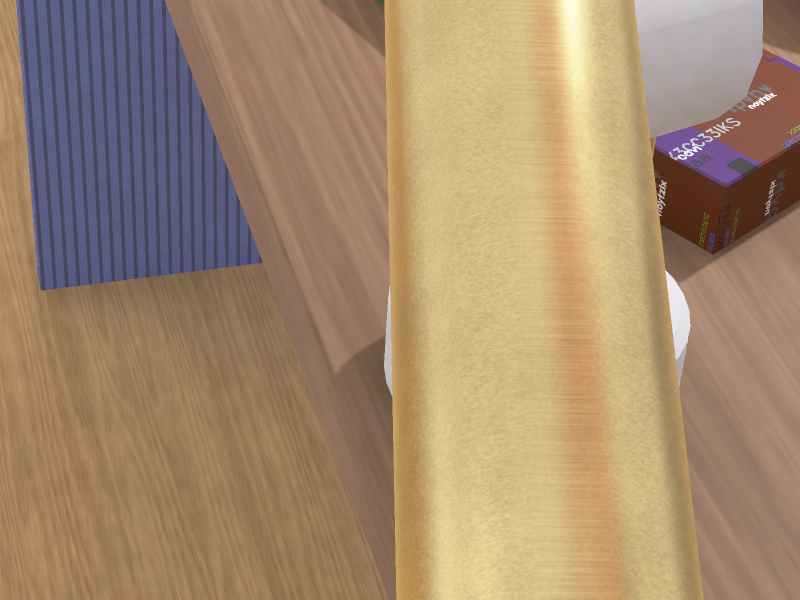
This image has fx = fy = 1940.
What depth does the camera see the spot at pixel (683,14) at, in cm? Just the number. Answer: 52.7
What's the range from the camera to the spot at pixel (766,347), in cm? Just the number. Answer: 65.4
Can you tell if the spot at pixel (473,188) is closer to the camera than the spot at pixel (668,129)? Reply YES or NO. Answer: YES.
